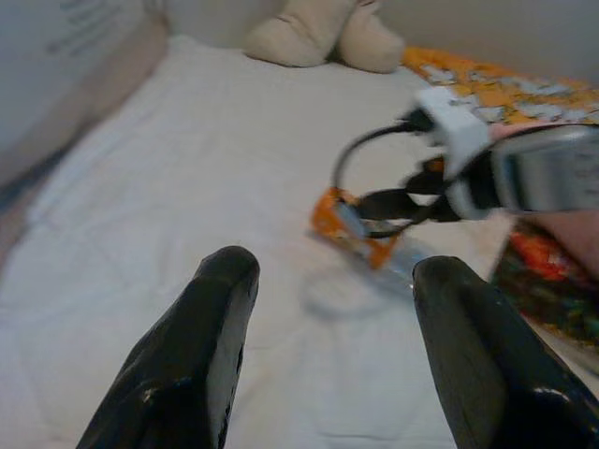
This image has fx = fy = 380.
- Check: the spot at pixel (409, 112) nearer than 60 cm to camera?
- yes
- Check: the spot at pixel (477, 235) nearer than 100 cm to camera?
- yes
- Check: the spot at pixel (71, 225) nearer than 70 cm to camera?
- yes
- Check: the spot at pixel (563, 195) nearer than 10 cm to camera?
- no
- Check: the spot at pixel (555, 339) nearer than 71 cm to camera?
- yes
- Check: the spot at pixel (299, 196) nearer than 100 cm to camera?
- yes
